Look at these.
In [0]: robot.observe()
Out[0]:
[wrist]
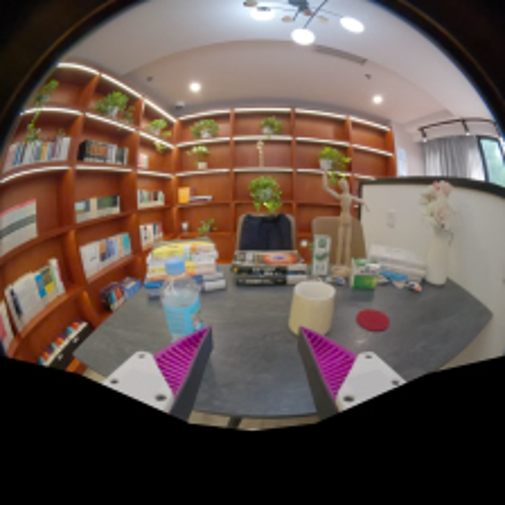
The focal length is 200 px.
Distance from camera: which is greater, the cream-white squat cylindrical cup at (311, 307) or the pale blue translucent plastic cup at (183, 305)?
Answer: the cream-white squat cylindrical cup
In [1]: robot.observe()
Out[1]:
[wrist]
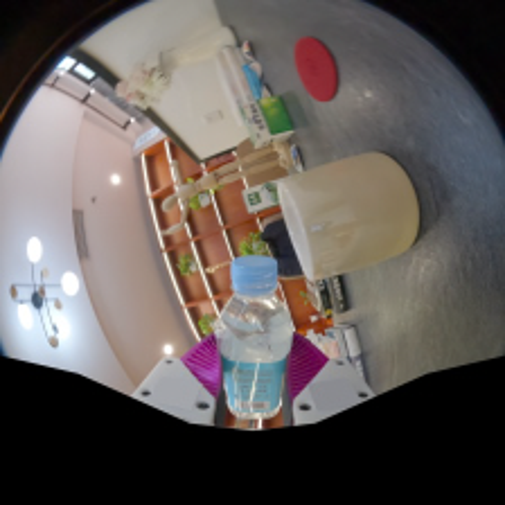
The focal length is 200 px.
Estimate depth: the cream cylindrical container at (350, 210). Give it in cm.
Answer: 10.2 cm
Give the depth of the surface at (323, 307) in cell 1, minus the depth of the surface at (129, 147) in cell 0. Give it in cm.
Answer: -112.4 cm
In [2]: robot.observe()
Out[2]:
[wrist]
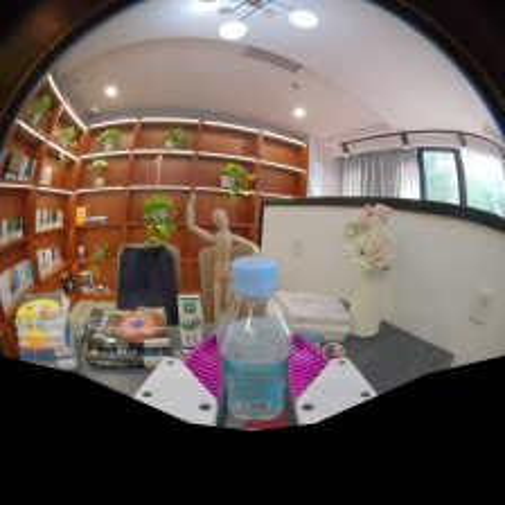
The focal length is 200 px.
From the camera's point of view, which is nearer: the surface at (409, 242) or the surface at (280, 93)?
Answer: the surface at (409, 242)
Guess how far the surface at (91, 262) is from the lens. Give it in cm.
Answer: 183.1 cm
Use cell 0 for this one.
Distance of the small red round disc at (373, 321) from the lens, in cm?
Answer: 36.1 cm
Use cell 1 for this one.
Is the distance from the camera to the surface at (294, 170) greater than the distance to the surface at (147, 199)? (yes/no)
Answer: no
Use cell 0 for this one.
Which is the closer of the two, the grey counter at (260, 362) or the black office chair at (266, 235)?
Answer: the grey counter
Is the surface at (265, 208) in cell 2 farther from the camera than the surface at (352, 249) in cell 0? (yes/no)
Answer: yes
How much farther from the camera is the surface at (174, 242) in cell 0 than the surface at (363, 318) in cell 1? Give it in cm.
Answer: 36.9 cm
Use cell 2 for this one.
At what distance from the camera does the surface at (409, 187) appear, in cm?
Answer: 173.4 cm
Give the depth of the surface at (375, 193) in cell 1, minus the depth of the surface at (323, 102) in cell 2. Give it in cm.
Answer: -148.3 cm
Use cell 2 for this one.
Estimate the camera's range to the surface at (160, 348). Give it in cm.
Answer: 35.7 cm
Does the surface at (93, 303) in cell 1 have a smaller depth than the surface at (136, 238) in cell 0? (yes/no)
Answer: yes
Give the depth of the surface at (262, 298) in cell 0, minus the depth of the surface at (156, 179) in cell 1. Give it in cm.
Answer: -205.3 cm
